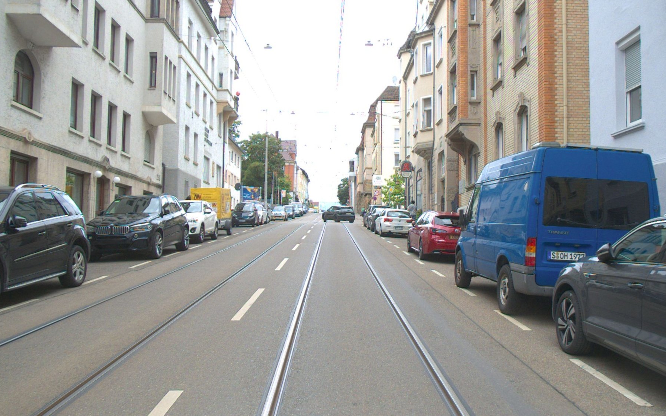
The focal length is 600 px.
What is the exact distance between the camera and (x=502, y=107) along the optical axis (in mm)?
21538

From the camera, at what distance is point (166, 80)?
29.1m

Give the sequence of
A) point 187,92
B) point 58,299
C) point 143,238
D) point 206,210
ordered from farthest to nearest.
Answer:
point 187,92, point 206,210, point 143,238, point 58,299

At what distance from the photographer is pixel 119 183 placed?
80.3 ft

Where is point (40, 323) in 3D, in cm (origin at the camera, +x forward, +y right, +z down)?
(766, -369, 139)

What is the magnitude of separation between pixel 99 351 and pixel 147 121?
2409cm

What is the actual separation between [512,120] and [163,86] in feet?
53.7

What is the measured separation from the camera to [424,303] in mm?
9508

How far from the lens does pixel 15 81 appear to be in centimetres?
1685

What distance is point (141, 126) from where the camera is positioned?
27871 millimetres

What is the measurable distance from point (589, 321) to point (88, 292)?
8209mm

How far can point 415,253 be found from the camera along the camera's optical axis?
20.1 m

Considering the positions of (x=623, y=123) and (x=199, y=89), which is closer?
(x=623, y=123)

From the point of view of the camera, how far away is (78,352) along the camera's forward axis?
620 centimetres

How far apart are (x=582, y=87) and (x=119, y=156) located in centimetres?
1797

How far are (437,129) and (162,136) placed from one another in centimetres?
1546

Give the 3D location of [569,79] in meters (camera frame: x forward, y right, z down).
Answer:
(17.21, 6.88, -3.57)

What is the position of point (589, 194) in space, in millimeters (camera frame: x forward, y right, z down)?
(8101, 3506, -176)

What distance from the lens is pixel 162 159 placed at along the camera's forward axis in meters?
31.3

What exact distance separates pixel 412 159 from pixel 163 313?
125 feet

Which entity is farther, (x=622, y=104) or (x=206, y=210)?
(x=206, y=210)

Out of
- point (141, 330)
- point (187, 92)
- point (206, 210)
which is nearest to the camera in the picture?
point (141, 330)
